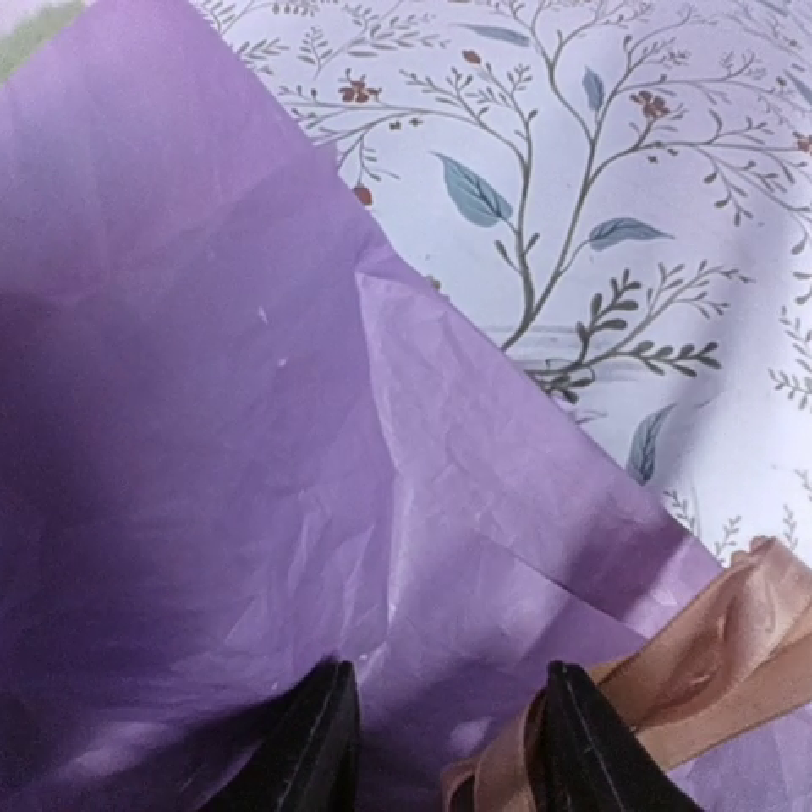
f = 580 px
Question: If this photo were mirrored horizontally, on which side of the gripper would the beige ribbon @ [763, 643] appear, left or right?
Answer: left

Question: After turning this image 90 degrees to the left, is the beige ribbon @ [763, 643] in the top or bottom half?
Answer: top

